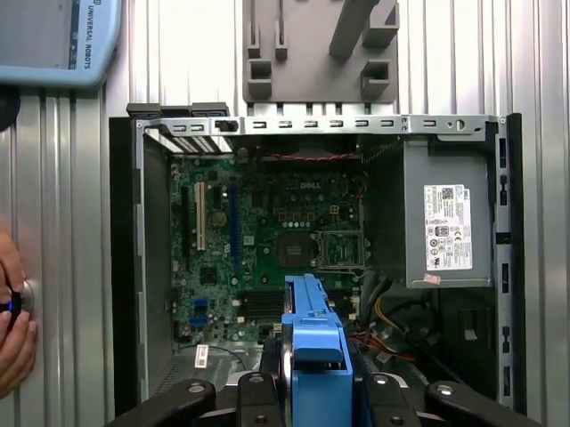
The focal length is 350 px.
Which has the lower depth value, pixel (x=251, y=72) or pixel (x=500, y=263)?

pixel (x=500, y=263)

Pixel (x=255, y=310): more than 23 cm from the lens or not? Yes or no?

yes

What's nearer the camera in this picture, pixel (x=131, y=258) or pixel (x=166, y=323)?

pixel (x=131, y=258)

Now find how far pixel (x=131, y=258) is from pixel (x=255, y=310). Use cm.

19.7 cm

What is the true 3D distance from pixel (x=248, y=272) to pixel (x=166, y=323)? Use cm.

11.7 cm

